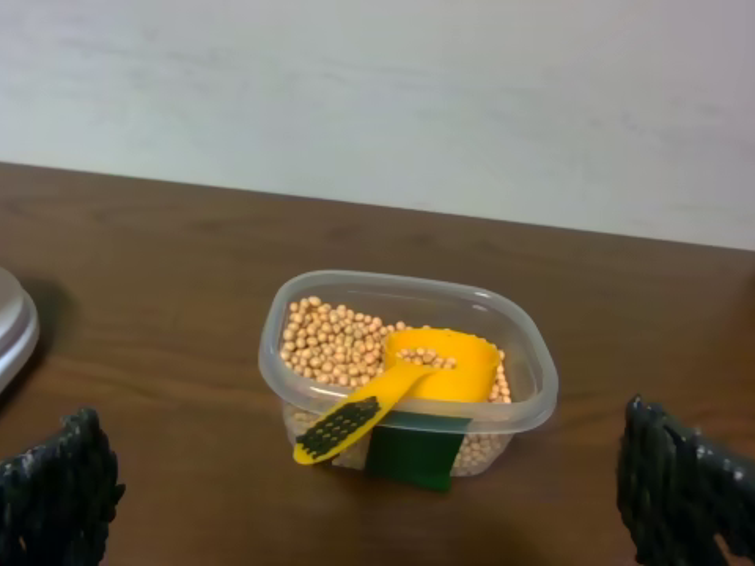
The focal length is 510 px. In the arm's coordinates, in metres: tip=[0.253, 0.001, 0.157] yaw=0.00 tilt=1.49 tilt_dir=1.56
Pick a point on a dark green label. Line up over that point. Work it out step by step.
Dark green label: at (417, 448)
Spot straight below the gripper: below the image
Offset right in the image ≈ 0.045 m
Offset up in the image ≈ 0.122 m
Image right, in the arm's axes = (cos(yaw), sin(yaw)) = (cos(0.00), sin(0.00)) = (1.000, 0.000)
Image up, in the arm's axes = (-sin(yaw), cos(yaw)) = (0.000, 1.000)
Move = offset right × image right + offset up × image up = 0.045 × (1.000, 0.000) + 0.122 × (0.000, 1.000) = (0.045, 0.122) m
New position = tip + move = (0.253, 0.001) + (0.045, 0.122) = (0.298, 0.123) m
Distance to move = √(0.045² + 0.122²) = 0.130 m
Lined up before moving (within 0.02 m)? 0.130 ≥ 0.02, so no
